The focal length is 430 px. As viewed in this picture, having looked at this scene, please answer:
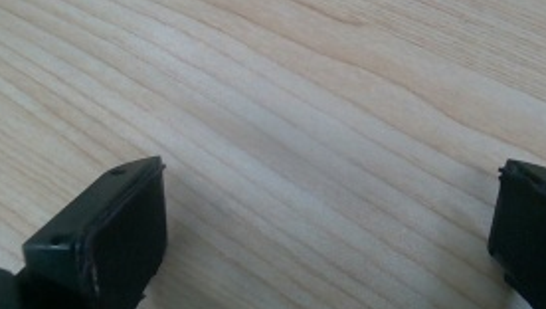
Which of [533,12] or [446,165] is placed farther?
[533,12]

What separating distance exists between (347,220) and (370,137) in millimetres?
27

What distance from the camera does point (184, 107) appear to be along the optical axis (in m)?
0.134

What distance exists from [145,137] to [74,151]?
2.1cm

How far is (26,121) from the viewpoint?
134 millimetres

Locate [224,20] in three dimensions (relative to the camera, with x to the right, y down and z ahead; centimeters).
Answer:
(-1.7, -4.6, 15.1)

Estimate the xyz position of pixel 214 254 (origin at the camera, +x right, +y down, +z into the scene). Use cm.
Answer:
(-1.5, 2.6, 11.1)

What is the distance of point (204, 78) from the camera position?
139 mm

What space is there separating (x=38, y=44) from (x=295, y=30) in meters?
0.087

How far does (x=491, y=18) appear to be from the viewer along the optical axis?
0.148m

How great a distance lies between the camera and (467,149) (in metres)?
0.122

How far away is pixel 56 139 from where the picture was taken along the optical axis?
0.131 meters

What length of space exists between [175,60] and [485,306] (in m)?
0.116

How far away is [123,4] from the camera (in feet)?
0.513

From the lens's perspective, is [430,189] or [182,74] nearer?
[430,189]

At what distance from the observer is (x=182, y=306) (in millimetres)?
105

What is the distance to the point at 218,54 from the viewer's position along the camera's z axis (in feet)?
0.471

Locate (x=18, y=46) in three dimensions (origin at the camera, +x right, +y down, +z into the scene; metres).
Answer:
(-0.086, -0.036, 0.148)

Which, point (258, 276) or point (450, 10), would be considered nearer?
point (258, 276)

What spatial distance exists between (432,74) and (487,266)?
0.203ft

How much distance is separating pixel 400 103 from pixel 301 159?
3.6 cm
